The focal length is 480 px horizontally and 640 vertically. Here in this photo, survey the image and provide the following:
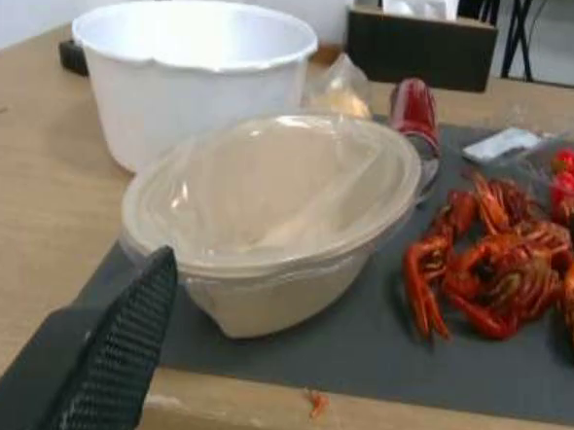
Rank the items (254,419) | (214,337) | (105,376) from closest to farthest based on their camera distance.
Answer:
(105,376)
(254,419)
(214,337)

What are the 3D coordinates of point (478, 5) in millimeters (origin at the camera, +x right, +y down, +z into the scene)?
(930, -767, 2209)

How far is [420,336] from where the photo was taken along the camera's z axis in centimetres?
29.9

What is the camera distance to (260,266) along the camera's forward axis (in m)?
0.234

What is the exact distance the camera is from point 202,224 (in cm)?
27.7

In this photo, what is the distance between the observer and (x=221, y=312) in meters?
0.276

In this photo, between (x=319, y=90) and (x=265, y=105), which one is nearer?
(x=265, y=105)

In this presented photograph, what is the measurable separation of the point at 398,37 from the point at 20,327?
57.7cm

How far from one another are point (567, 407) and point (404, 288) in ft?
0.357

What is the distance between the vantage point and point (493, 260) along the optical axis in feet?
1.056

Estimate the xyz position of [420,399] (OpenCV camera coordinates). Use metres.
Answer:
(0.076, 0.078, 0.264)

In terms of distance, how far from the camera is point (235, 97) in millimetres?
392

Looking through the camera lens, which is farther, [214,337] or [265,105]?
[265,105]

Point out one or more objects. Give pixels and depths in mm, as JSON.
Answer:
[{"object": "beige oval plate", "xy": [272, 210], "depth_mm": 317}]

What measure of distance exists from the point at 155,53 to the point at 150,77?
16.8 cm

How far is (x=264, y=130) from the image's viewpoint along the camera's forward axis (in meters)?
0.336

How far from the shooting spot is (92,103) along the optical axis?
585 mm

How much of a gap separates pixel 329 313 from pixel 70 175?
27.4cm
